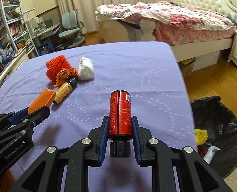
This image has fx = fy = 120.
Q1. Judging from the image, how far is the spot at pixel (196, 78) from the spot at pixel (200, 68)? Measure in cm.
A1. 20.2

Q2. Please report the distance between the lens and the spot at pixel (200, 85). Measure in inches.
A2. 37.5

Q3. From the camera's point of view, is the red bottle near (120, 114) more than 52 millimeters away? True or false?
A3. True

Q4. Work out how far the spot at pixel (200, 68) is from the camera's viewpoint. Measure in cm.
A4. 108.2

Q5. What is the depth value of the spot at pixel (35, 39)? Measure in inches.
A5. 58.4

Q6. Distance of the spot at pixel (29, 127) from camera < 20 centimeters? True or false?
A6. True

